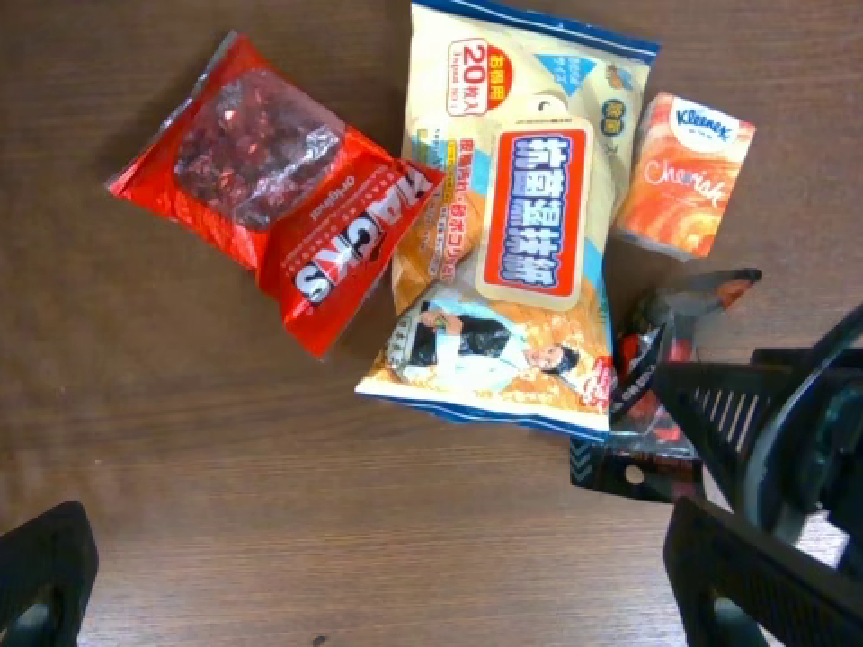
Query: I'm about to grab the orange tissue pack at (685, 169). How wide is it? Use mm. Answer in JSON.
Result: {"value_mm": 52}
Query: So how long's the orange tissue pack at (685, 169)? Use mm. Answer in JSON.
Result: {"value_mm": 78}
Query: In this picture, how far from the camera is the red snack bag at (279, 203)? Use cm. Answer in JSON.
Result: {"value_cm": 30.6}
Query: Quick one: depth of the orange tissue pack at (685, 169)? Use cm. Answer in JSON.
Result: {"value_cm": 30.0}
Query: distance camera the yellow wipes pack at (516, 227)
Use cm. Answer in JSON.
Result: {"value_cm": 29.2}
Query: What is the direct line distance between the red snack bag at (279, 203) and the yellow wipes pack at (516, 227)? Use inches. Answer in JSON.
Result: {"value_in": 4.8}
